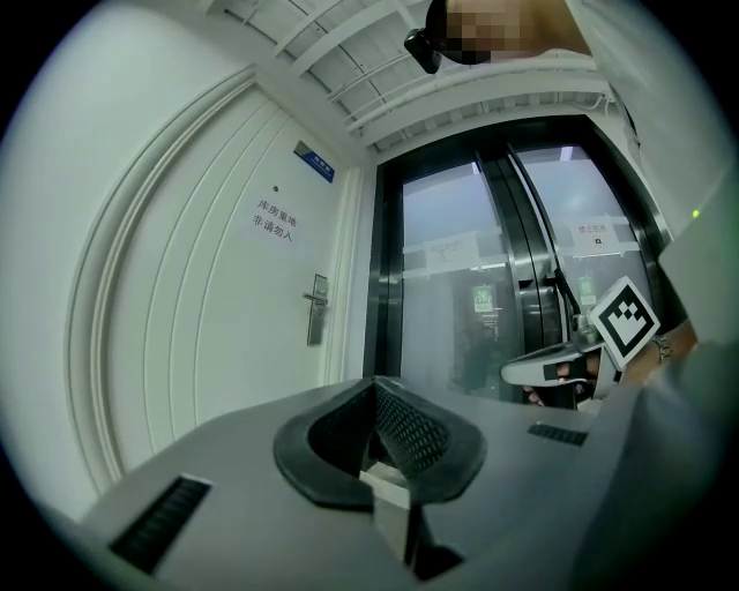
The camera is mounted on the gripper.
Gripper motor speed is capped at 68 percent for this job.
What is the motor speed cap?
The gripper motor speed is capped at 68 percent.

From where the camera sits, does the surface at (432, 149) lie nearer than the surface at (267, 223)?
No

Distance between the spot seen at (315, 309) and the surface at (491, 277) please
About 92.4 centimeters.

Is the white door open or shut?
shut

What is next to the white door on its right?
dark-framed glass doors

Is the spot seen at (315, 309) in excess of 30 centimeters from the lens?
Yes

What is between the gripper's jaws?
a small pale, flat-sided object

